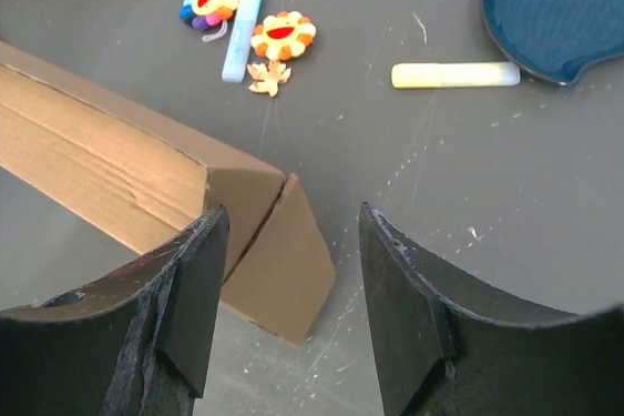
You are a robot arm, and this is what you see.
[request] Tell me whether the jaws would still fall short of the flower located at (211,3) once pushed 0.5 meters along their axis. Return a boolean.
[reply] False
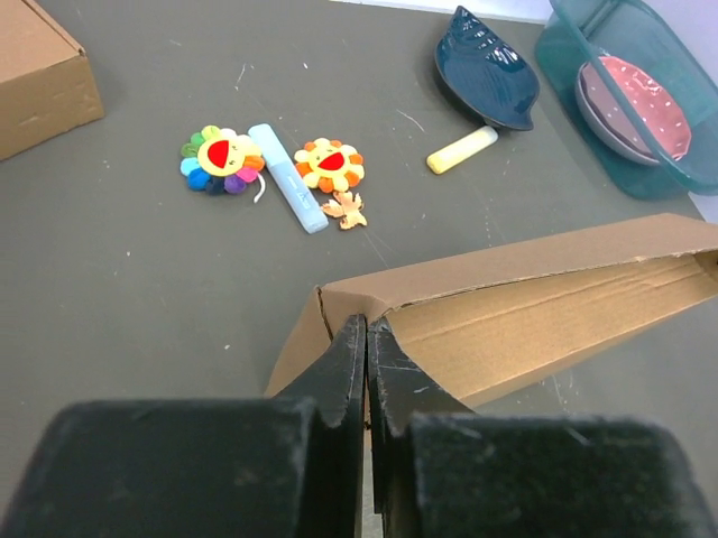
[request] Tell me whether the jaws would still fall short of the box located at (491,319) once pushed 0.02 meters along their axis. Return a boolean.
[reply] True
